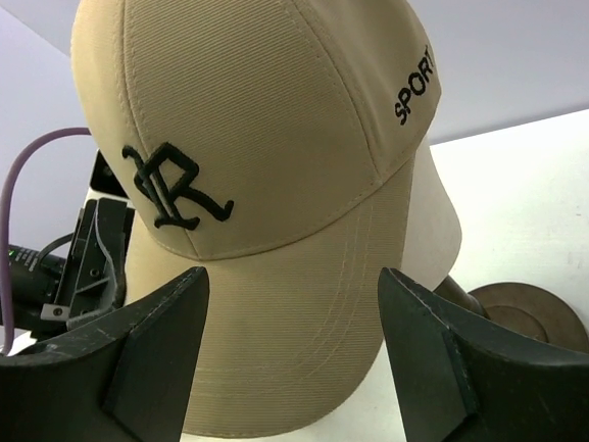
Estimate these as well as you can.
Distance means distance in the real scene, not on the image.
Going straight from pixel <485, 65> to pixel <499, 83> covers 35mm.
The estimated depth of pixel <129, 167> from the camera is 164mm.
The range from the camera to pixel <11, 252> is 340mm.
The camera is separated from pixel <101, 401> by 69mm.
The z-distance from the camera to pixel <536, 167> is 517mm.
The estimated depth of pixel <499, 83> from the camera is 547mm.
